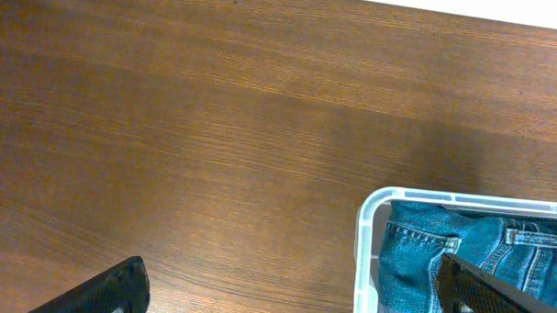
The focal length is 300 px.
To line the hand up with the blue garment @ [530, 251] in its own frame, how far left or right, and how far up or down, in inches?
8.3 right, 4.4 down
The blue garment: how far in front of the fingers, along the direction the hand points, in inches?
5.2
